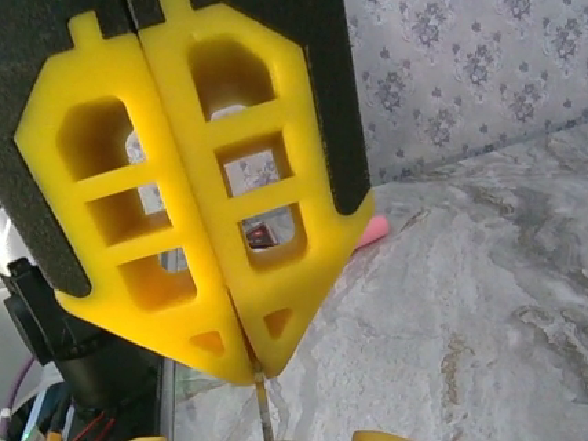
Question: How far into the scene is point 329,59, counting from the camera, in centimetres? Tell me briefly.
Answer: The depth is 7.4 cm.

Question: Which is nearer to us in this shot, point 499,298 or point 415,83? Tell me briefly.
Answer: Point 499,298 is the nearer one.

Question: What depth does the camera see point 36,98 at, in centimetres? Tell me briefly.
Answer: It's 6.9 cm away.

